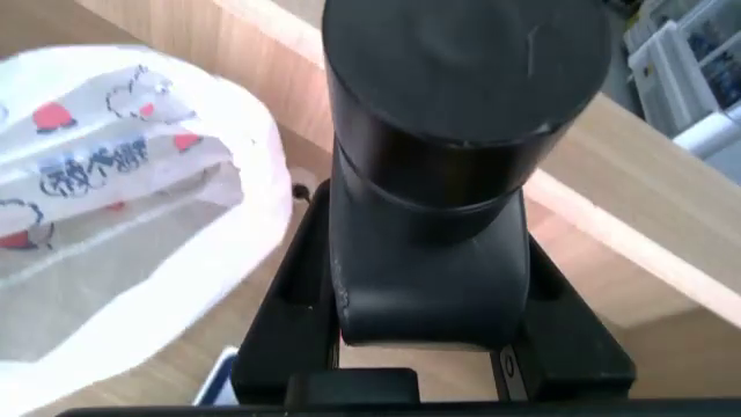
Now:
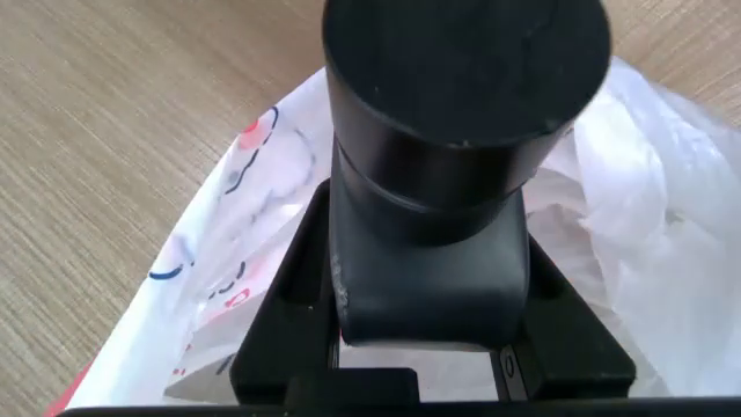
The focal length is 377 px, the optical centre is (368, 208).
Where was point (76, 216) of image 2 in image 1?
out of view
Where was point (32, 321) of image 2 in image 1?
out of view
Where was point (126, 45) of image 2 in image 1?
out of view
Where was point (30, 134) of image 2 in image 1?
out of view
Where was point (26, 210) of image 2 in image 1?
out of view
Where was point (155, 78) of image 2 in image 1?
out of view
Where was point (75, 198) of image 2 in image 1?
out of view
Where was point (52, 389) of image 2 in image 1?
out of view
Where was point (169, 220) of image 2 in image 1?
out of view
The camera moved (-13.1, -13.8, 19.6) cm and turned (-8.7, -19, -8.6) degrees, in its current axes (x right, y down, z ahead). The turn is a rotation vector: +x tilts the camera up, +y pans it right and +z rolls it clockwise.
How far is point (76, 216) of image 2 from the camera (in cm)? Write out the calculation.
In image 1: out of view, so can't triangulate
Depth ≈ 22.9 cm
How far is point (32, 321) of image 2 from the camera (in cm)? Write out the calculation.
In image 1: out of view, so can't triangulate
Depth ≈ 20.9 cm
